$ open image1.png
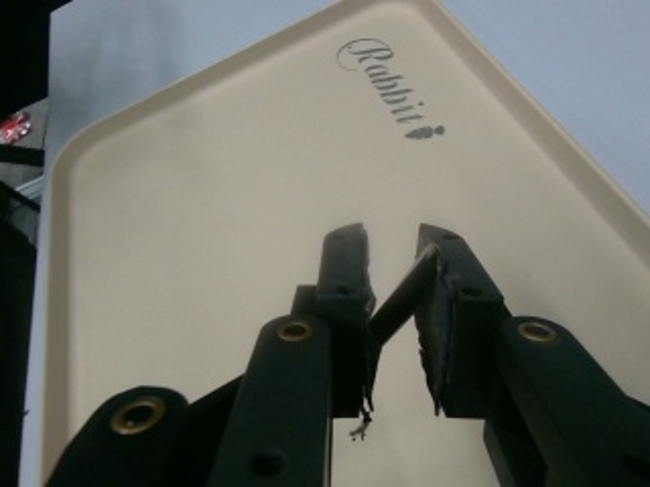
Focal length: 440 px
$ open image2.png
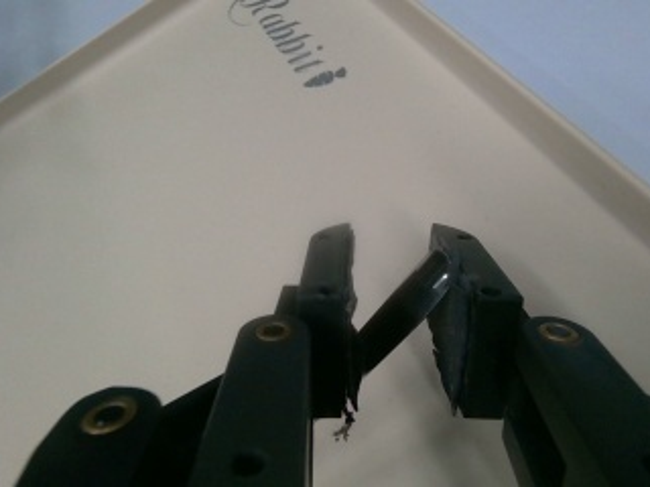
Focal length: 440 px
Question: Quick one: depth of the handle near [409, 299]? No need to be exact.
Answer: 0.08 m

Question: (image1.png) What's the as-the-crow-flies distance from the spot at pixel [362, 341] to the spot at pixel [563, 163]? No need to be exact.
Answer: 0.16 m

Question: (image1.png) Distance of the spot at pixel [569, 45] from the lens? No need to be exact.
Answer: 0.23 m

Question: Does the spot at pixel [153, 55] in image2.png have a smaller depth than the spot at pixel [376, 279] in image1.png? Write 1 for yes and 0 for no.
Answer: 0

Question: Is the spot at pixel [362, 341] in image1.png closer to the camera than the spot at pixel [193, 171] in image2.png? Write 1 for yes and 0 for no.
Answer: 1

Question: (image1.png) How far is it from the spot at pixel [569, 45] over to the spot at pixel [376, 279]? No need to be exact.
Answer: 0.17 m

